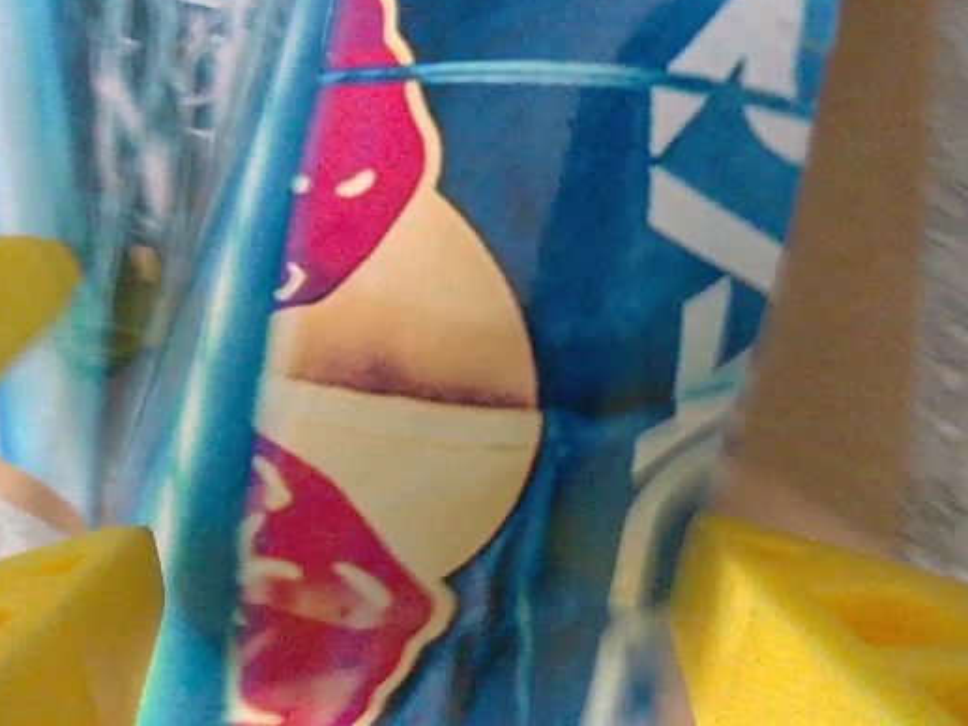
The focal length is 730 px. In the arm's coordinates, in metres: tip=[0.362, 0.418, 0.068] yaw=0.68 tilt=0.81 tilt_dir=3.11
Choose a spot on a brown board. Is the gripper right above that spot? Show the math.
Brown board: at (841, 203)
Going straight down, the gripper lands at: (509, 512)
Gap right in the picture ≈ 0.044 m
Gap up in the picture ≈ 0.046 m
Picture right, in the arm's axes = (cos(yaw), sin(yaw)) = (cos(0.68), sin(0.68)) = (0.778, 0.629)
Picture up, in the arm's axes = (-sin(yaw), cos(yaw)) = (-0.629, 0.778)
Move = gap right · picture right + gap up · picture up = 0.044 · (0.778, 0.629) + 0.046 · (-0.629, 0.778) = (0.005, 0.063) m
Target = tip + move = (0.362, 0.418) + (0.005, 0.063) = (0.367, 0.481) m
Length of the move = √(0.005² + 0.063²) = 0.063 m
Lined up (within 0.02 m)? 0.063 ≥ 0.02, so no
